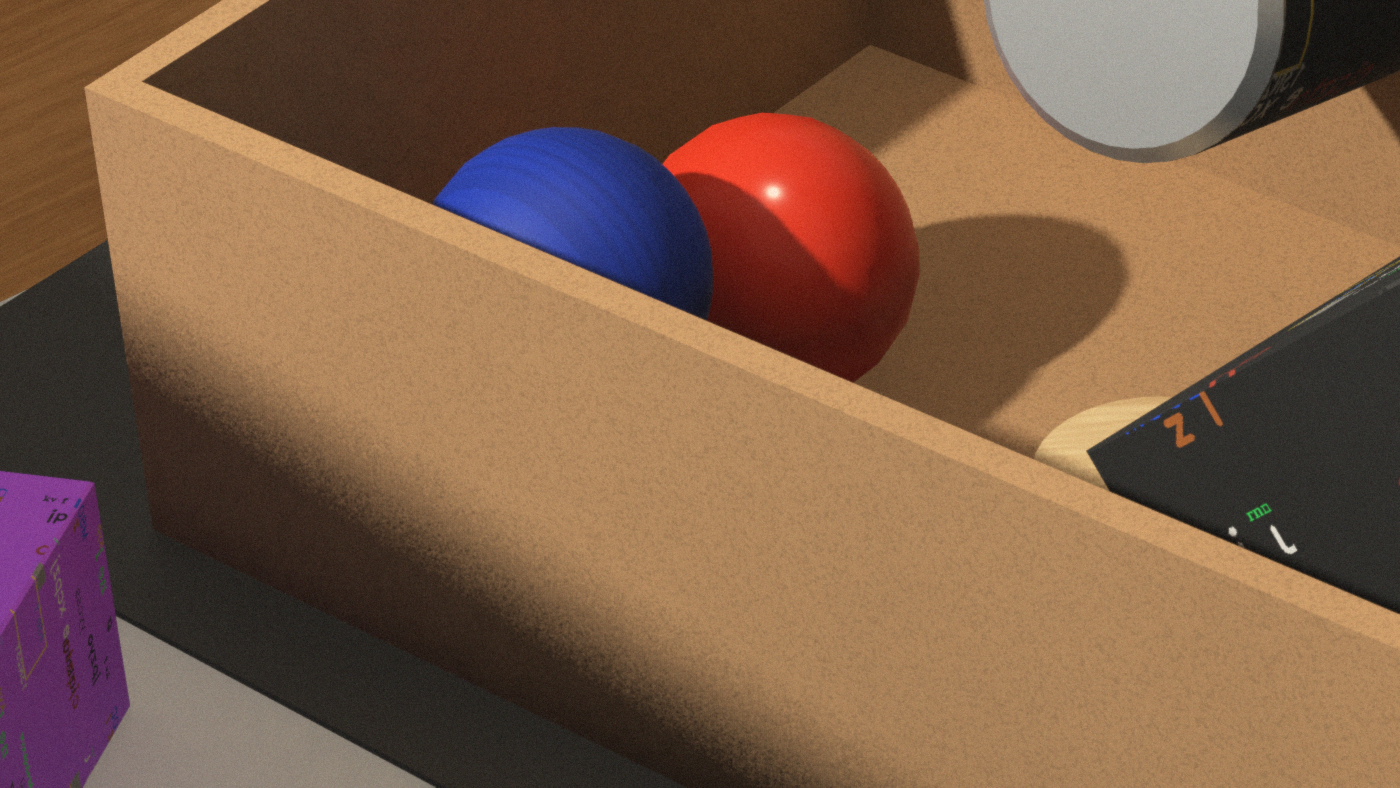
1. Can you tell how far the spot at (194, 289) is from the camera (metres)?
1.29 metres
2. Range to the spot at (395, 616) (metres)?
1.30 metres
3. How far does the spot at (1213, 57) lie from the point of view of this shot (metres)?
1.24 metres
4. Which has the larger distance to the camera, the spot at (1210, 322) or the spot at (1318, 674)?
the spot at (1210, 322)
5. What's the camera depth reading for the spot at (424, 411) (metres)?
1.25 metres
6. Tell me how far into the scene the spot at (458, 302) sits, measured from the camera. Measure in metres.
1.23 metres
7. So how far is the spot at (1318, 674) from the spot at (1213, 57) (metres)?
0.19 metres
